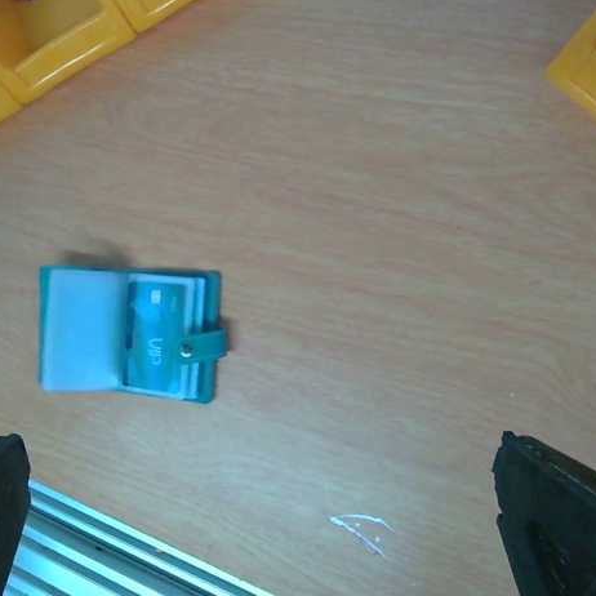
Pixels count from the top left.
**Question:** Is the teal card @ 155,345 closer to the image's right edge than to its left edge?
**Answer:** no

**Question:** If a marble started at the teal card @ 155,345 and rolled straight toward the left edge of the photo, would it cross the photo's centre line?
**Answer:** no

